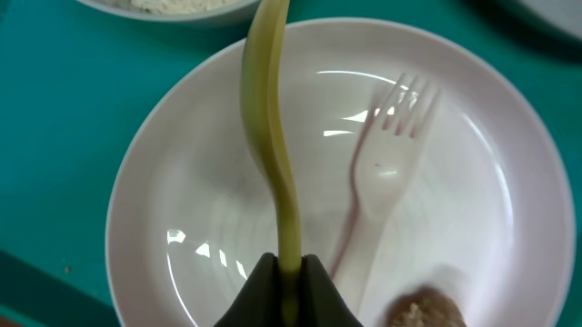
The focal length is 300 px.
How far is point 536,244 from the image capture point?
0.421ft

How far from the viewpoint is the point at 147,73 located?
5.09 inches

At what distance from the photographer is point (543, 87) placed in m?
0.132

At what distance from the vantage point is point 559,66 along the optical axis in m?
0.131

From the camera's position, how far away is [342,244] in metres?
0.137

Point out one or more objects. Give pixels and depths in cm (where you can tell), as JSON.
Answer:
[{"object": "slim pale-yellow plastic utensil", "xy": [266, 127]}, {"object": "teal tray", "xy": [45, 136], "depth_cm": 13.2}, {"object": "round pale pinkish-white plate", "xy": [173, 226], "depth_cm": 13.2}]

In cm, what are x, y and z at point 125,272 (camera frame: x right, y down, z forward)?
(-6.9, 4.6, 12.3)

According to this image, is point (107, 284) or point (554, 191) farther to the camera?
point (107, 284)

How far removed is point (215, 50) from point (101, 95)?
55mm

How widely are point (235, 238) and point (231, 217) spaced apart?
0.033 feet

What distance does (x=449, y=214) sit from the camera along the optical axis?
13.5 cm

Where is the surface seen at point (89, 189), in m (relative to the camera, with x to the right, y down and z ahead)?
(-0.092, 0.013, 0.136)

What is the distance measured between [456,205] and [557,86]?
0.229 feet

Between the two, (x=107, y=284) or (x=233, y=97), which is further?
(x=107, y=284)

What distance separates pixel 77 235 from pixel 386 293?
149 mm

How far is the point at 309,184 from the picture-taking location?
5.23 inches

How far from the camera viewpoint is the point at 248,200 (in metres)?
0.133
